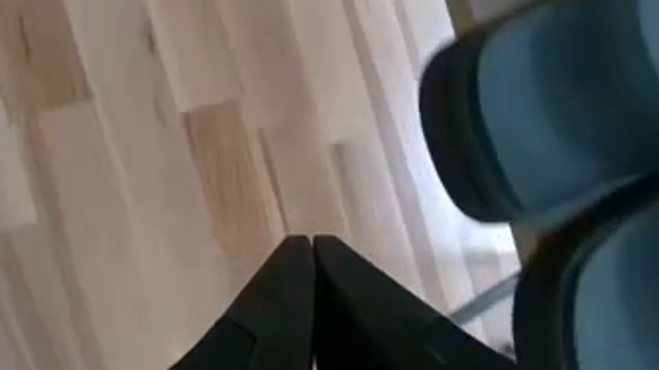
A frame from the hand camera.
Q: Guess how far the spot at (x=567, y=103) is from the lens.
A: Somewhere near 25.3 cm.
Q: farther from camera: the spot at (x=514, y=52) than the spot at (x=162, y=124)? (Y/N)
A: N
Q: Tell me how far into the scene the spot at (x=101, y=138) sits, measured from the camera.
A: Depth: 31.9 cm.
